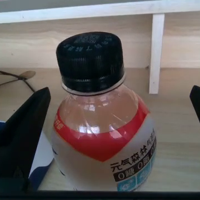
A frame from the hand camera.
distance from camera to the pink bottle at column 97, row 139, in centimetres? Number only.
8.1
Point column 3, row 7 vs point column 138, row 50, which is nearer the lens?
point column 3, row 7
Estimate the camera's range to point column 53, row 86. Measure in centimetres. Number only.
42.9
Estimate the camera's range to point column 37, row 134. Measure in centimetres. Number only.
9.8
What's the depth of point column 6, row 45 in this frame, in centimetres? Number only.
47.9
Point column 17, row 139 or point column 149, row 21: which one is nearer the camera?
point column 17, row 139
